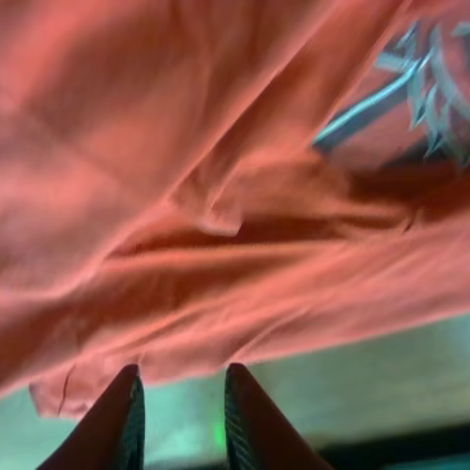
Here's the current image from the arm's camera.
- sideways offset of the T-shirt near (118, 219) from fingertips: Left by 25 millimeters
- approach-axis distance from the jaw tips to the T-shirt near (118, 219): 74 millimeters
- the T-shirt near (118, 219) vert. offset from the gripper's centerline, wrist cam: Up by 8 millimeters
